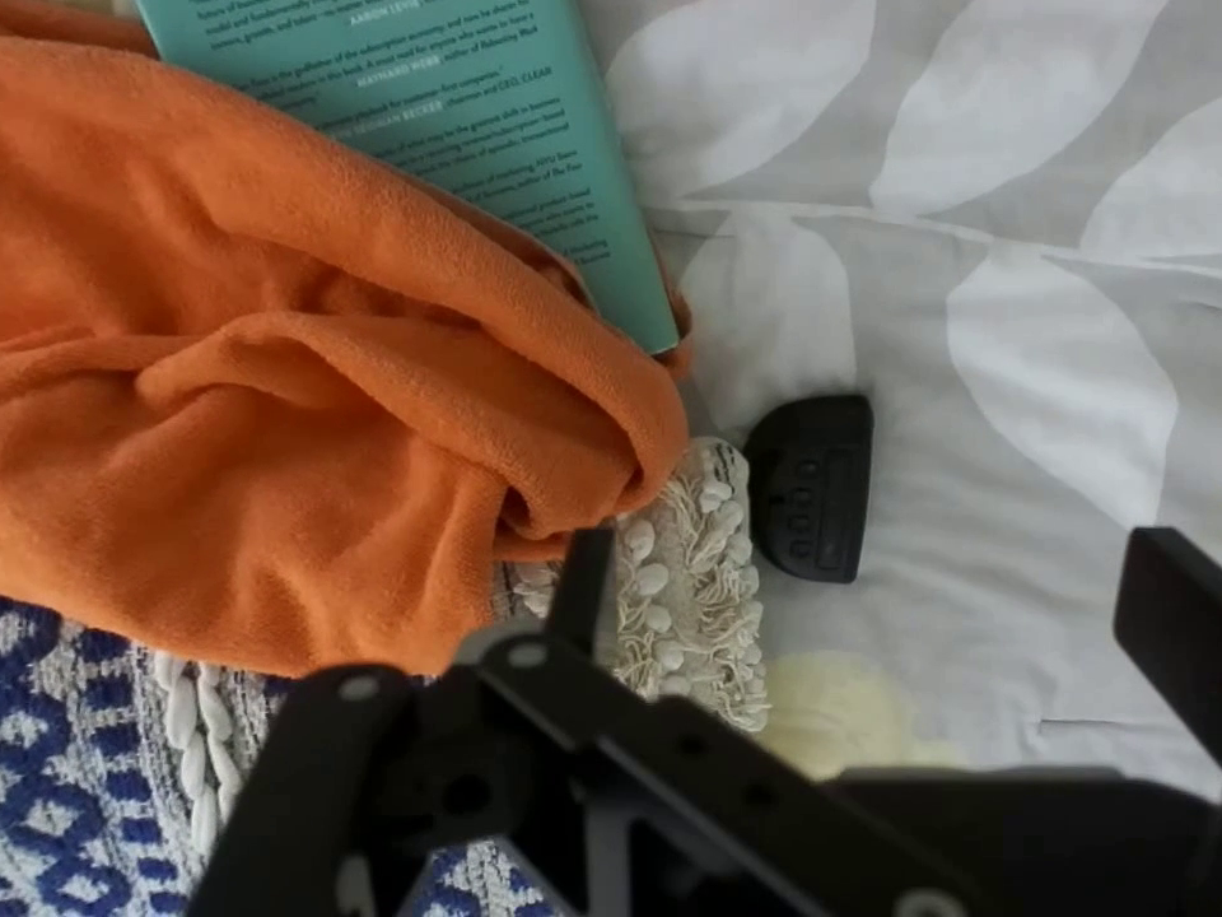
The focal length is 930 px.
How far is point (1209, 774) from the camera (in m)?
0.611
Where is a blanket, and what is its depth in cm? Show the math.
Position in the image: (245, 344)
Opposite edges: (155, 648), (302, 124)
Size in pixels = sqrt((302 - 155)^2 + (648 - 124)^2) = 544 px
Real size: about 20.1 cm
Distance from the camera = focal length * real size / size in pixels = 930 * 20.1 / 544 = 34.4 cm
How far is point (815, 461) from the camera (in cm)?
46.7
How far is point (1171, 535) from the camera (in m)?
0.151
